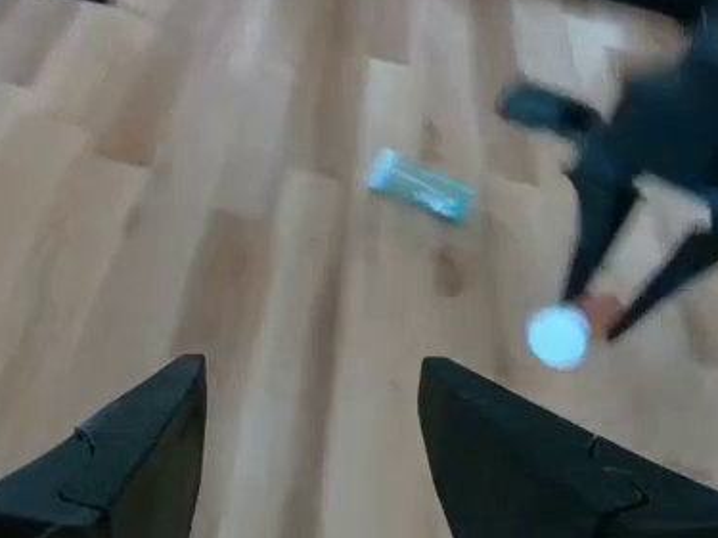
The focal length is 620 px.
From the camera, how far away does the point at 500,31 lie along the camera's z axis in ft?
1.89

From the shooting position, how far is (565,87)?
0.55 m

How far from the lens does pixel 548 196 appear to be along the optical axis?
46.3 centimetres

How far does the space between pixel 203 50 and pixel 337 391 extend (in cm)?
27.9

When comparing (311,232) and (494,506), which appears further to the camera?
(311,232)

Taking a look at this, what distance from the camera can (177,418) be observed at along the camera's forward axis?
7.6cm

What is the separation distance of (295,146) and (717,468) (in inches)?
12.21

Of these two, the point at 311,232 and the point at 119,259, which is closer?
the point at 119,259

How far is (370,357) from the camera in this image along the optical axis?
1.121ft

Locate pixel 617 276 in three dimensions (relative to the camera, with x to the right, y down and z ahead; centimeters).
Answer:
(16.7, 0.5, 43.4)

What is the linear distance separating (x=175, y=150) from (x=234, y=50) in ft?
0.39

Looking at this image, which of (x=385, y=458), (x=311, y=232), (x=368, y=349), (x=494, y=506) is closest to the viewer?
(x=494, y=506)

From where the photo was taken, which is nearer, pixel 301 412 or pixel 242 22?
pixel 301 412

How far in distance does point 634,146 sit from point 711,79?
0.130 ft

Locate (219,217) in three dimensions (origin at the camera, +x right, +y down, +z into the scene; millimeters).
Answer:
(-84, -31, 365)

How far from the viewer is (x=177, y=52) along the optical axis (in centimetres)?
44.0

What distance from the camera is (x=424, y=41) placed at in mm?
537

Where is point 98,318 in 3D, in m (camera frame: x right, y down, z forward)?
(-0.134, 0.026, 0.304)

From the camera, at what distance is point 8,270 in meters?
0.30

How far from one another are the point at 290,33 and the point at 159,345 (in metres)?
0.30

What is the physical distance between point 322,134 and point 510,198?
137 millimetres

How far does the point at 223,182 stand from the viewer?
1.254 feet

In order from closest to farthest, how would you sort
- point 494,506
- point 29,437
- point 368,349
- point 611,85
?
point 494,506, point 29,437, point 368,349, point 611,85
